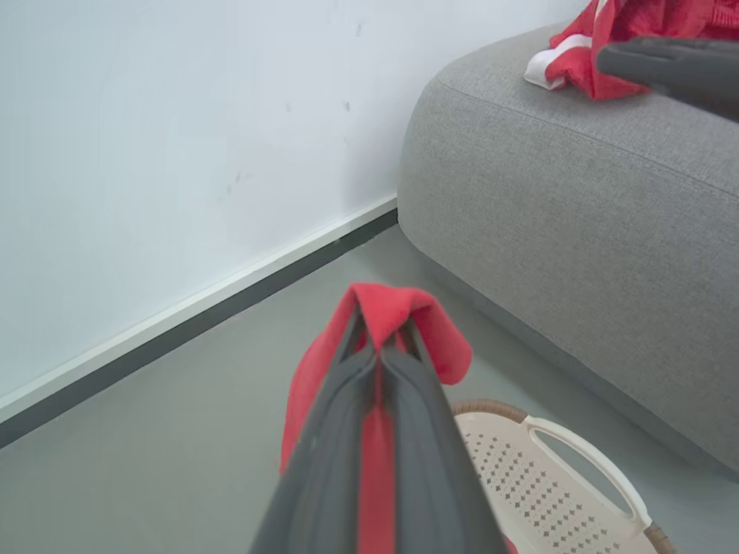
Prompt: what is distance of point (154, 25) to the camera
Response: Approximately 35.3 centimeters.

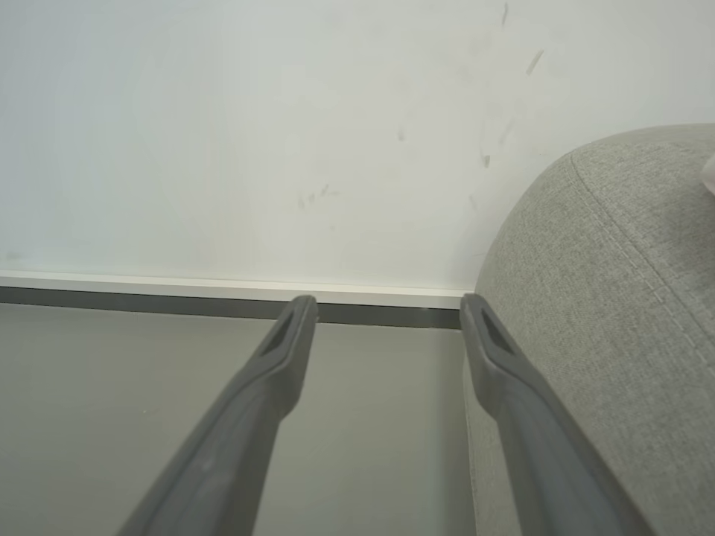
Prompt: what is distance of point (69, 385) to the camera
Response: Approximately 47.8 centimeters.

